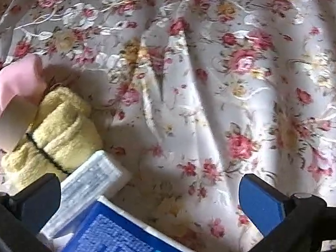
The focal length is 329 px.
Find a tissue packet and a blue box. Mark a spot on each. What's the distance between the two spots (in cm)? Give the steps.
Tissue packet: at (96, 182), depth ≈ 21.5 cm
Blue box: at (113, 243), depth ≈ 18.6 cm
Offset across the image ≈ 3.5 cm
Depth offset = 21.5 - 18.6 = 2.9 cm
Distance = √(offset across the image² + depth offset²) = √(3.5² + 2.9²) = 4.5 cm
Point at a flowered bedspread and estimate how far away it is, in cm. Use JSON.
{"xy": [231, 7], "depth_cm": 33.2}
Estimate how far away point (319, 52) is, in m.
0.274
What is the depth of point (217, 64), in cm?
29.5
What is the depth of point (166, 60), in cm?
30.4
